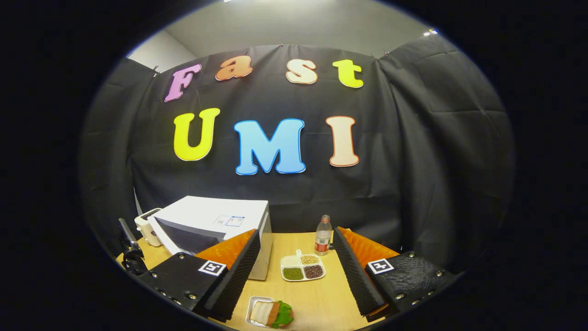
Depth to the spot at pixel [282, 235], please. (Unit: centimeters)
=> 66.2 cm
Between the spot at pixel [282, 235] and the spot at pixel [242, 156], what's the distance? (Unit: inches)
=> 19.1 in
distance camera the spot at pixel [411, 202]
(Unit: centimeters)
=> 57.2 cm
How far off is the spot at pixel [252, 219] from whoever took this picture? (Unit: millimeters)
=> 413 mm
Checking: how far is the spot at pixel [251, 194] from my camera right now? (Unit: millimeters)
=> 688 mm
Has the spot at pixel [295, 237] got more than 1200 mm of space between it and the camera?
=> no
